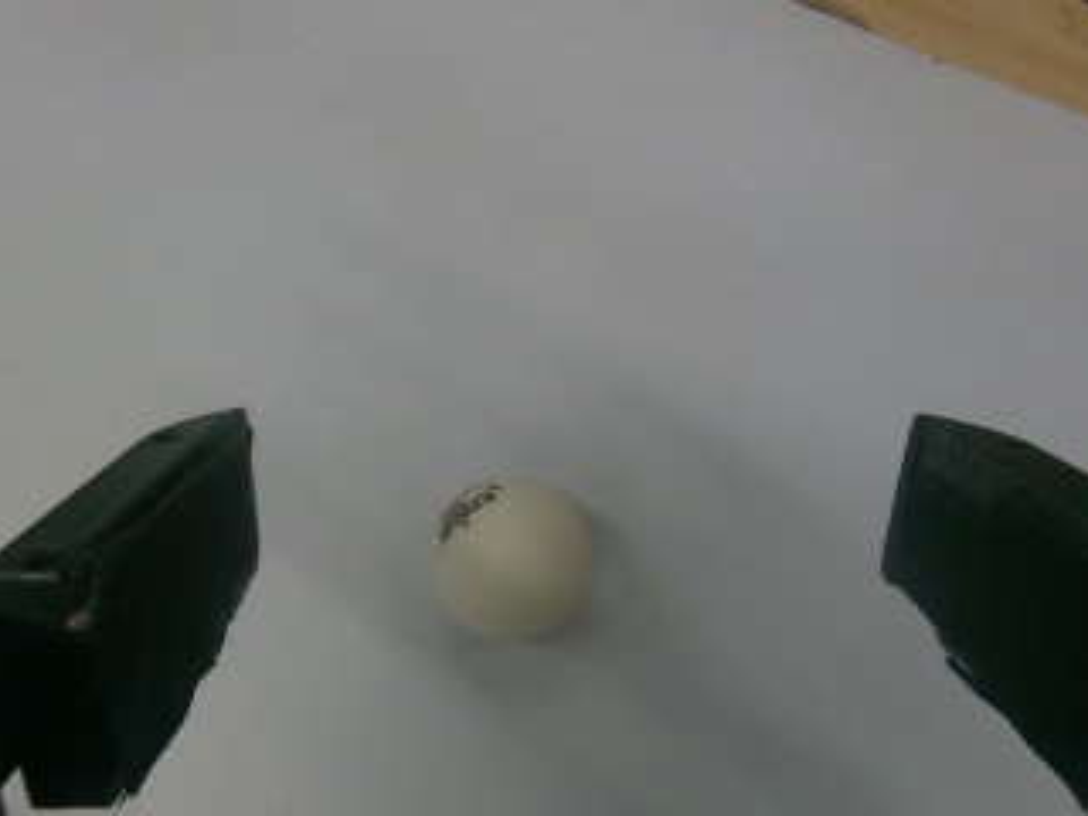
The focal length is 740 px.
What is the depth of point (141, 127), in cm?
28.1
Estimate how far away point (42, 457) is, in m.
0.22
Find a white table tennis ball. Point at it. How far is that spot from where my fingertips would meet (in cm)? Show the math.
Where the fingertips would meet: at (553, 450), depth ≈ 11.2 cm
White table tennis ball: at (515, 549), depth ≈ 17.2 cm
Forward = object depth − fingertip depth = 17.2 − 11.2 = 6.0 cm
Right of the fingertips ≈ -0.4 cm
Down from the fingertips ≈ 2.6 cm
Straight-line distance = √(forward² + right² + down²) = √(6.0² + (-0.4)² + 2.6²) = 6.6 cm
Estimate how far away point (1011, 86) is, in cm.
28.6
